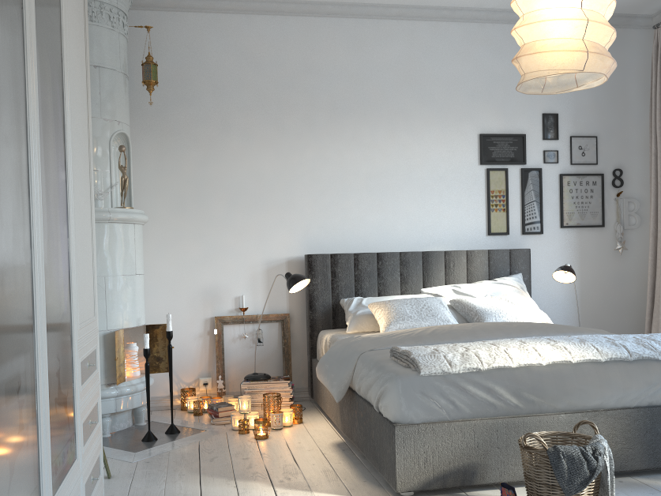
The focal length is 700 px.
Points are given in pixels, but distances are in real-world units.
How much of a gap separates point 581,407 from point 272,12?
3.41 meters

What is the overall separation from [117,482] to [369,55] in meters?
3.41

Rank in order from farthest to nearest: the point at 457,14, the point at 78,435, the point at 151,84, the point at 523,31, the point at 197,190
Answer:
the point at 457,14 > the point at 197,190 > the point at 151,84 > the point at 523,31 > the point at 78,435

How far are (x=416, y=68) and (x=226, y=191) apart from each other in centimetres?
168

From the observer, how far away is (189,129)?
4896mm

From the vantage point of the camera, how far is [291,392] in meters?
4.50

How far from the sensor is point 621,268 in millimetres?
5519

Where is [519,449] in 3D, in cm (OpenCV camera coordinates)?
(81, 86, 297)

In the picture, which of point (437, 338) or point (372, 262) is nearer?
point (437, 338)

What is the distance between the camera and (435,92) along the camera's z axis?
5246 mm

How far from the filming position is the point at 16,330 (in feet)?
6.01

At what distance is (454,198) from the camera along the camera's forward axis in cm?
526

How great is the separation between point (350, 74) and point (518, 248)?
1816 mm

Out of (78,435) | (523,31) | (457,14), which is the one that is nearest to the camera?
(78,435)

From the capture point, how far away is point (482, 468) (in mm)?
2940

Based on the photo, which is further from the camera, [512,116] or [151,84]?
[512,116]

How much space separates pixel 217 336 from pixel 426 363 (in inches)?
88.8

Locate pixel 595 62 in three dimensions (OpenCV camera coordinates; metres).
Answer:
(0.84, -0.59, 2.26)

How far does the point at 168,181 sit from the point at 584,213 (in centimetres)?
315

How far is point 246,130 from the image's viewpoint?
497cm

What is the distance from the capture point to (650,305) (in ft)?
17.1

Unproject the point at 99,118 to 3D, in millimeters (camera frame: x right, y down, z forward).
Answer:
(-1355, -757, 4132)
